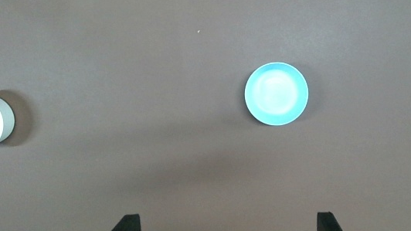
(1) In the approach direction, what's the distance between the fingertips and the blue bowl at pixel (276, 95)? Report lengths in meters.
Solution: 0.435
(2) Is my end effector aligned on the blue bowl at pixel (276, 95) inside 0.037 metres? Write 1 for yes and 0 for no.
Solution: 0
